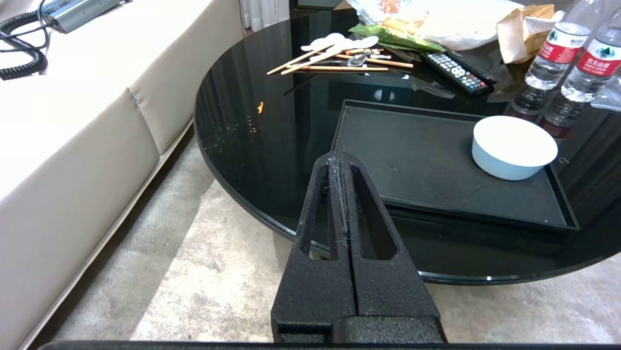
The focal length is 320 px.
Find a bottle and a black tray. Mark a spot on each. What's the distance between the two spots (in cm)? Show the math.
Bottle: pixel (572, 29), depth ~ 61.6 cm
Black tray: pixel (410, 142), depth ~ 57.0 cm
Gap in the image plane ~ 39.9 cm
Depth gap = 61.6 - 57.0 = 4.6 cm
Total distance = sqrt(gap in the image plane**2 + depth gap**2) = sqrt(39.9**2 + 4.6**2) = 40.2 cm
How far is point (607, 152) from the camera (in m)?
0.556
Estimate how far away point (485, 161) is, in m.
0.497
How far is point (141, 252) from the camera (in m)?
0.932
